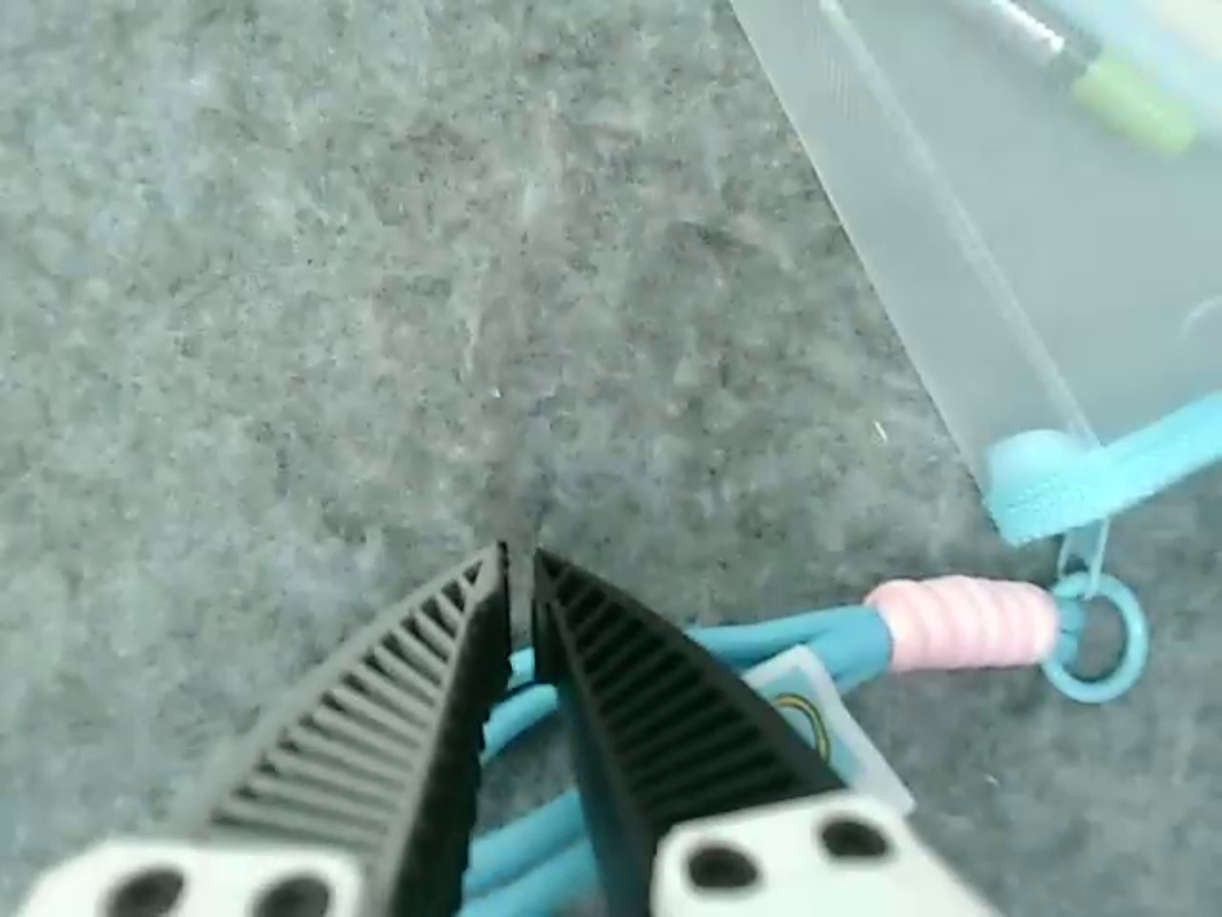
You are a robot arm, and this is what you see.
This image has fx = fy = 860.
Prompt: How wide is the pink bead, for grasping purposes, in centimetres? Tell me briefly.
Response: A gripper closing on the pink bead needs an opening of about 1.5 centimeters.

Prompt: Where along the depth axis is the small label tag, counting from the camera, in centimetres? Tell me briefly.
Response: The range from the camera to the small label tag is 12.3 centimeters.

